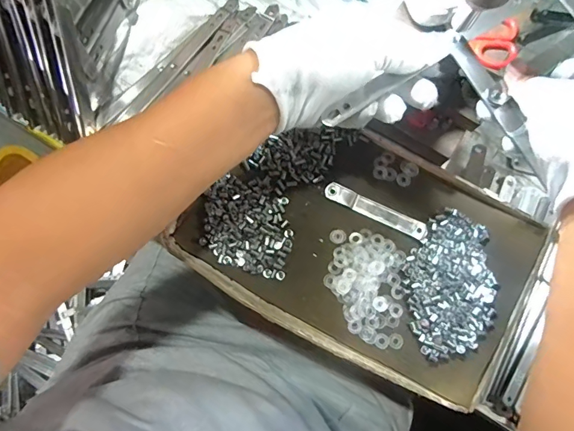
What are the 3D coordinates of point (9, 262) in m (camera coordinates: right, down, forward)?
(-0.161, 0.027, 0.244)

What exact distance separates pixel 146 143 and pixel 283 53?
103 mm

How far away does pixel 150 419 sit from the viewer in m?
0.33

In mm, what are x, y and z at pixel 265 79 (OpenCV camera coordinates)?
(-13, -85, 261)

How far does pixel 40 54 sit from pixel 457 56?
382 mm

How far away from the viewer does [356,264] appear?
14.88 inches

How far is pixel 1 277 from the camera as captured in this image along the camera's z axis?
24.2 centimetres

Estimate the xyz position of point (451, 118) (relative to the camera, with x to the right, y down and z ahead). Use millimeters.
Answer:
(142, -84, 363)

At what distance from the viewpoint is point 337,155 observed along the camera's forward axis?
401mm

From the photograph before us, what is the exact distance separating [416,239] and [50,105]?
39.8cm

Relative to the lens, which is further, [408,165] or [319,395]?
[319,395]

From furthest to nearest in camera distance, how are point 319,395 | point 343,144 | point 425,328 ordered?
point 319,395 → point 343,144 → point 425,328

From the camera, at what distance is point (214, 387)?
1.211 feet

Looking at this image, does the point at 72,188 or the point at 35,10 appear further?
the point at 35,10

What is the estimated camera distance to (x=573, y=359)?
238 mm

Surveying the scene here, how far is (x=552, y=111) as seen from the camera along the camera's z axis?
272 mm

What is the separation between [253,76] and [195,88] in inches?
1.48

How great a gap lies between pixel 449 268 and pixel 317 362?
0.22m

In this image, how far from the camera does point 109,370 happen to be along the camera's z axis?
42.7 cm

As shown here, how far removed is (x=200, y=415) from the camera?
32.0cm

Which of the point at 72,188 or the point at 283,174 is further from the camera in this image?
the point at 283,174

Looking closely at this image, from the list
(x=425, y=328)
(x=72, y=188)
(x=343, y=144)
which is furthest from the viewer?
(x=343, y=144)

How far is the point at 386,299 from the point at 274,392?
14.2cm
